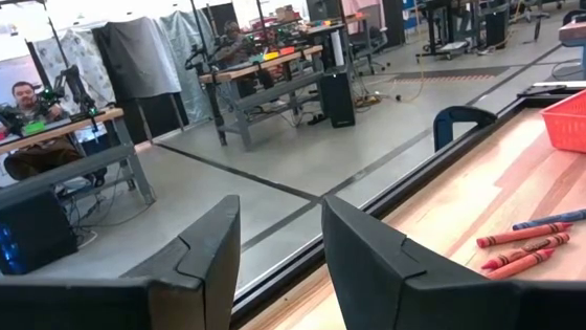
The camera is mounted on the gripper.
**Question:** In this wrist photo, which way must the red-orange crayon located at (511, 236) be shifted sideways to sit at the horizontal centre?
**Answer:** left

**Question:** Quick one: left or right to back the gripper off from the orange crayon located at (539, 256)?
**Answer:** left

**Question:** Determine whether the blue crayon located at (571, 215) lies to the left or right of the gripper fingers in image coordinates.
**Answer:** right

